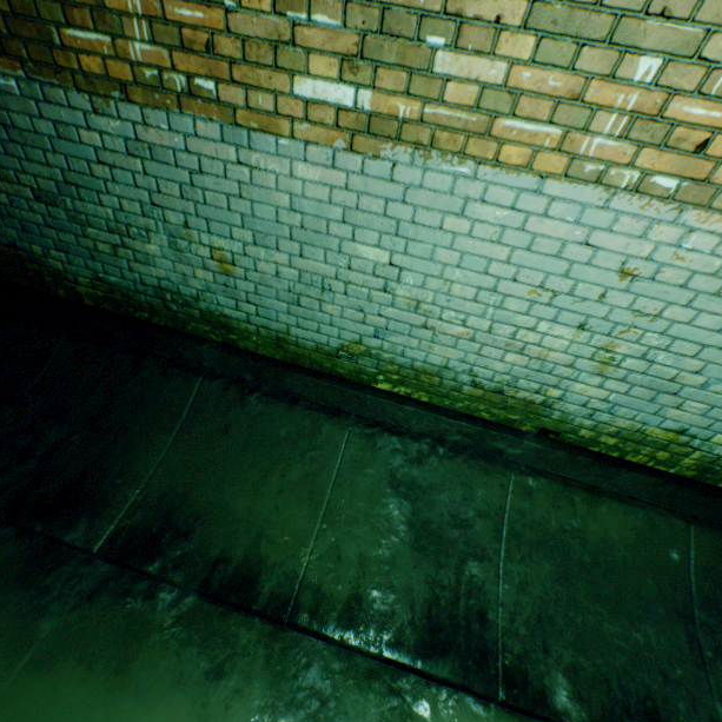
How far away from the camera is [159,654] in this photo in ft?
6.87

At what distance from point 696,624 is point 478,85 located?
3417mm

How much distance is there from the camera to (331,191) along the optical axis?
2043mm

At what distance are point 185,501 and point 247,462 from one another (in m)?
0.47

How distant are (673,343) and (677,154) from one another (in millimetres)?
1019

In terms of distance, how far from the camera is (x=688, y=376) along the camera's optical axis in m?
2.23

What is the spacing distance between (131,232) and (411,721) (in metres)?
3.41

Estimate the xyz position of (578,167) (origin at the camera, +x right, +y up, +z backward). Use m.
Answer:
(0.98, 0.87, -1.70)

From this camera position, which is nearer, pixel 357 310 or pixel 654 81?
pixel 654 81

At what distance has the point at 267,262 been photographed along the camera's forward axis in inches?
95.6

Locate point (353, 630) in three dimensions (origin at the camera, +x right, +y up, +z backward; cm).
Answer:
(-4, -158, -222)

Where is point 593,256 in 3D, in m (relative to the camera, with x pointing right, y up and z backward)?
(1.18, 0.53, -1.93)

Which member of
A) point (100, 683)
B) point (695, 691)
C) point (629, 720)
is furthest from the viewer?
point (695, 691)

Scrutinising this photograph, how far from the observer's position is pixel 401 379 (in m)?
2.79

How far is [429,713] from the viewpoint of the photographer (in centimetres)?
210

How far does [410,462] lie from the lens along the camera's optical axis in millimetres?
2822

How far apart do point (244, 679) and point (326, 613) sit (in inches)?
21.0

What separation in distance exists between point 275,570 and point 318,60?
278 centimetres

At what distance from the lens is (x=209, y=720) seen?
76.2 inches

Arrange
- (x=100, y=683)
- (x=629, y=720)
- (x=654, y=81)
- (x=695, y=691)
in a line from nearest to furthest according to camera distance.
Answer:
(x=654, y=81)
(x=100, y=683)
(x=629, y=720)
(x=695, y=691)

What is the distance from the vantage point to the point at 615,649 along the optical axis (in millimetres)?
2338

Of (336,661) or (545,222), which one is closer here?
(545,222)

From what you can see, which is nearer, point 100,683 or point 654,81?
point 654,81
